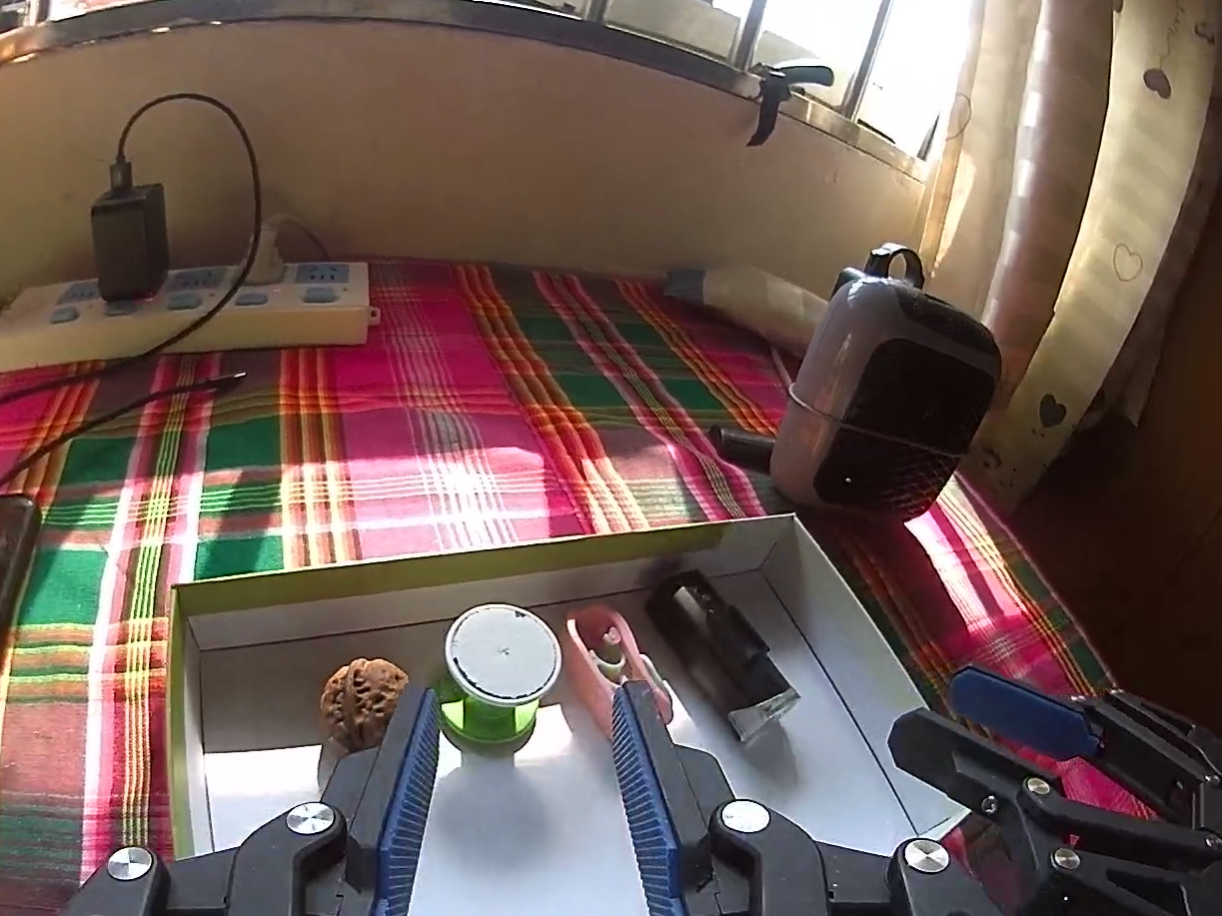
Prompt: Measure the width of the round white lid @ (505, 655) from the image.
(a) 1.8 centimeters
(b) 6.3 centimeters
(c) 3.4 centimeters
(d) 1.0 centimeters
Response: c

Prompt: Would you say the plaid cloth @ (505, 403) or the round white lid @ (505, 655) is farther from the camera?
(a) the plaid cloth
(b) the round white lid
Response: a

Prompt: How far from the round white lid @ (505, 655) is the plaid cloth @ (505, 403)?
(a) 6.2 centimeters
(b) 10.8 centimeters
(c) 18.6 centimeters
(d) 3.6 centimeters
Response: c

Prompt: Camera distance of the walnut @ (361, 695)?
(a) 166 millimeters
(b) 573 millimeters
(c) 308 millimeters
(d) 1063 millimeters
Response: a

